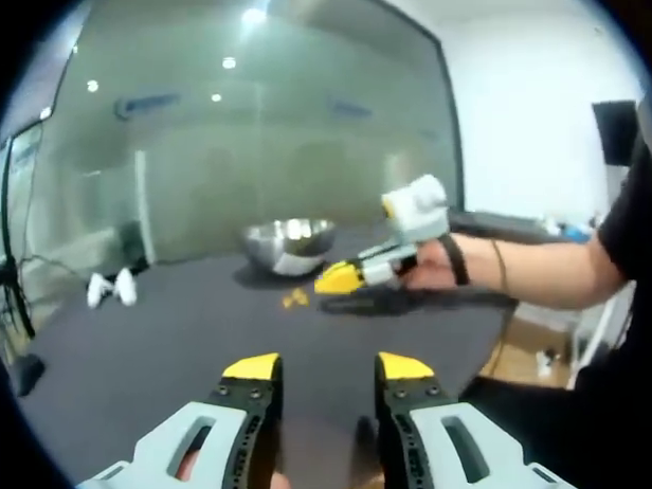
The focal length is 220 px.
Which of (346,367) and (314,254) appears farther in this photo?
(314,254)

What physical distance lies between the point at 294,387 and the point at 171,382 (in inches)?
5.03

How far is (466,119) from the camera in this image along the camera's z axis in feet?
3.85

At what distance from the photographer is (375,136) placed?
3.079 feet

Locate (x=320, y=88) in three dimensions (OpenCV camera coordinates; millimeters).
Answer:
(-27, -643, 762)

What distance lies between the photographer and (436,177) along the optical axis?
1.22 meters

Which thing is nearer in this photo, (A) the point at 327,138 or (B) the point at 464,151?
(A) the point at 327,138

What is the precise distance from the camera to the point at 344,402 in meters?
0.15

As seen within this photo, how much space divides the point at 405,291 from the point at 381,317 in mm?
85

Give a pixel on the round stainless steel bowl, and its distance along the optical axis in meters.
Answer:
[289, 245], 0.355 meters

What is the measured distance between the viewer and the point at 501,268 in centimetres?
23.2

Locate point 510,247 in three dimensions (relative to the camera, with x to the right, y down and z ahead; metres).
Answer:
(0.261, 0.002, 0.238)

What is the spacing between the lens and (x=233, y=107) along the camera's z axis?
2.043 feet

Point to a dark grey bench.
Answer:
(143,351)

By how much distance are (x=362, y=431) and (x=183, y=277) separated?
49.9cm

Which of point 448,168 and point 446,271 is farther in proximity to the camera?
point 448,168

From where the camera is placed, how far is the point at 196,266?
1.773 ft

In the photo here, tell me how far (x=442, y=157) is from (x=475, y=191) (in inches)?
14.19

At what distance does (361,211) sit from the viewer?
0.97 meters
